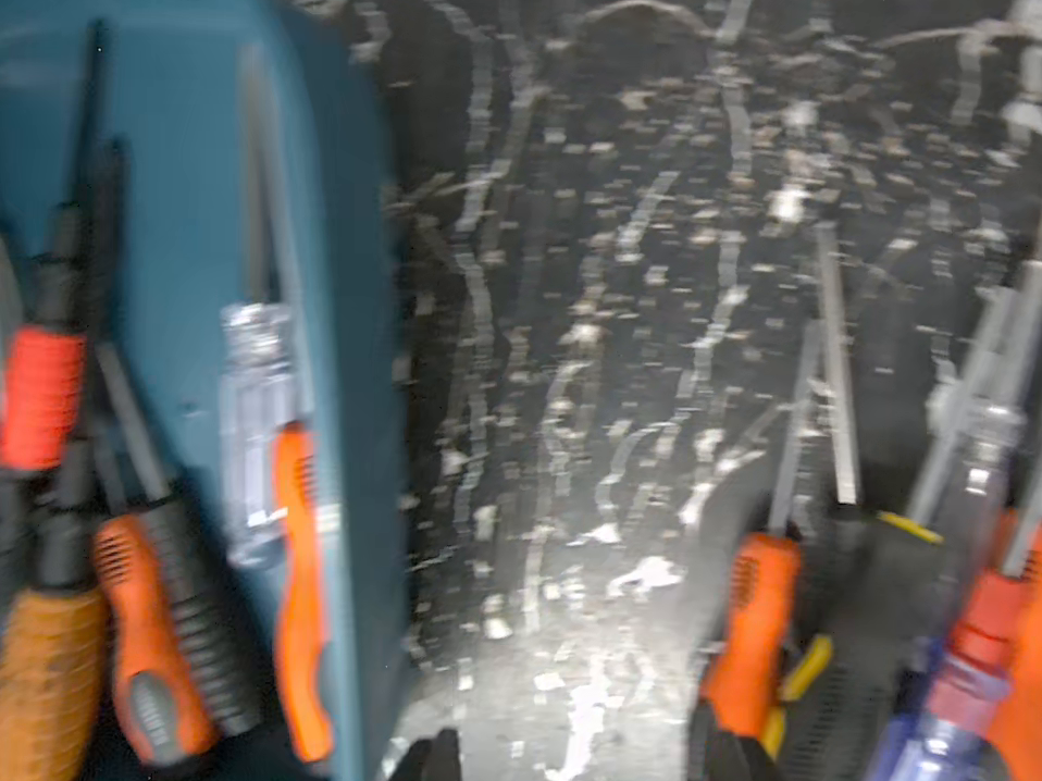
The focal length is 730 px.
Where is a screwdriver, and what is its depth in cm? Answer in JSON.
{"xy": [215, 645], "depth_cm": 22.8}
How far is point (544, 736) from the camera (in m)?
0.243
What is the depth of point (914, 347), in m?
0.202
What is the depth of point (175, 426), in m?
0.233
